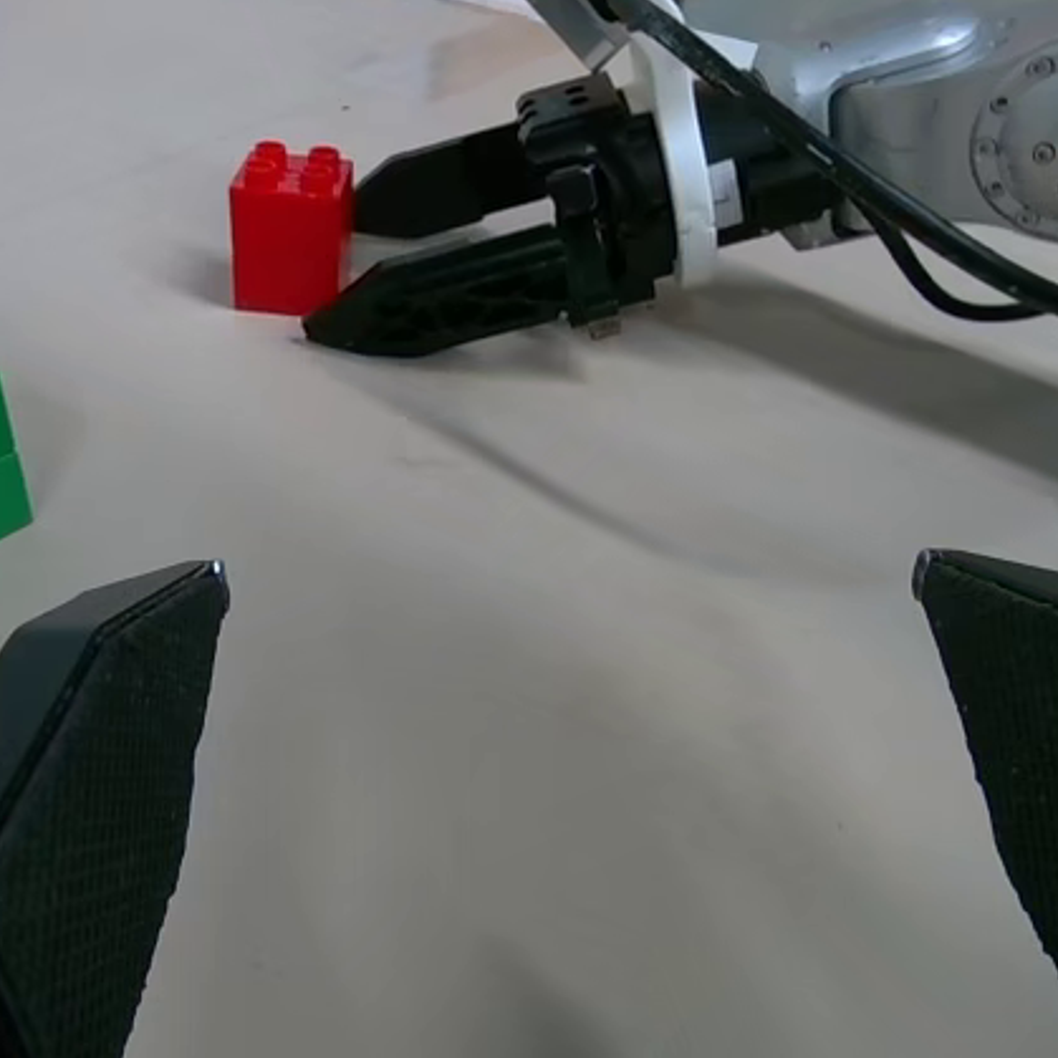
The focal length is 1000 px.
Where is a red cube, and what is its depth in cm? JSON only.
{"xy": [289, 198], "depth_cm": 27.4}
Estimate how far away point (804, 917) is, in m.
0.160
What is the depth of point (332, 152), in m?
0.292
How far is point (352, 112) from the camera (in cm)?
44.9
